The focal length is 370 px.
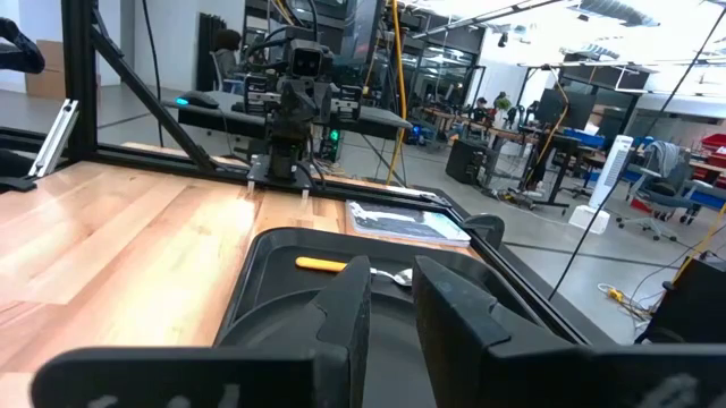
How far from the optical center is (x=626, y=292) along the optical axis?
2.73m

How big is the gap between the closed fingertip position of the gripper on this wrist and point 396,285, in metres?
0.39

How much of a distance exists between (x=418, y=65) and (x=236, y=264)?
521.1 centimetres

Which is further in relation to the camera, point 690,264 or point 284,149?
point 690,264

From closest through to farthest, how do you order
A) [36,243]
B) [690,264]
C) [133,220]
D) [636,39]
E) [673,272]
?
[36,243]
[133,220]
[690,264]
[673,272]
[636,39]

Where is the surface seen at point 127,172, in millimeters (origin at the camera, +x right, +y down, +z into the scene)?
(-422, -60, 659)

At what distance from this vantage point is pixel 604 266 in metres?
3.12

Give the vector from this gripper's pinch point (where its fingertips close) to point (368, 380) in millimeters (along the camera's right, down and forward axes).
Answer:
(-4, 136, 215)

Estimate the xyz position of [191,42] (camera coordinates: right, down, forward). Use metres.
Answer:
(-2.312, -2.234, 4.960)

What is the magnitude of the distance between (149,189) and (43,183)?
0.462 ft

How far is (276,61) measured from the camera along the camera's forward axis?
627 mm

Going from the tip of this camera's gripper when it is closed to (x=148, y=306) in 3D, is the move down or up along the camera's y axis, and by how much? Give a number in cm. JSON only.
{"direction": "down", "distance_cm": 8.0}

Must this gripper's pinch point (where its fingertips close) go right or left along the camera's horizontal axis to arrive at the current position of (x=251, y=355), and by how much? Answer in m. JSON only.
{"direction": "left", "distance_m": 0.021}

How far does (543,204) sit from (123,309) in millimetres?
4807

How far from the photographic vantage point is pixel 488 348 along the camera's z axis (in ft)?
0.20

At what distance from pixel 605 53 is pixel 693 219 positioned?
103.70 inches

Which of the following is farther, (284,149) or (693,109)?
(693,109)

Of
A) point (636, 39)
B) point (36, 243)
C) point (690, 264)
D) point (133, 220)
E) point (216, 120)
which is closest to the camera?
point (36, 243)

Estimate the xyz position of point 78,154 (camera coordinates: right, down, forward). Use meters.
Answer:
(-0.517, -0.094, 0.665)

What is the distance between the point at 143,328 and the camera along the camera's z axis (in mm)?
328

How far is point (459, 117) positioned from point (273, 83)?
15.463ft

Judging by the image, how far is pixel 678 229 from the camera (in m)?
4.59

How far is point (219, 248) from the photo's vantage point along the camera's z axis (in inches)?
19.07

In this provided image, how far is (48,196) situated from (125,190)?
97mm

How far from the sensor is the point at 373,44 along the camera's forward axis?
1057 millimetres

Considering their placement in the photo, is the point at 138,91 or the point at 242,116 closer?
the point at 138,91

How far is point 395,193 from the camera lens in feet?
2.78
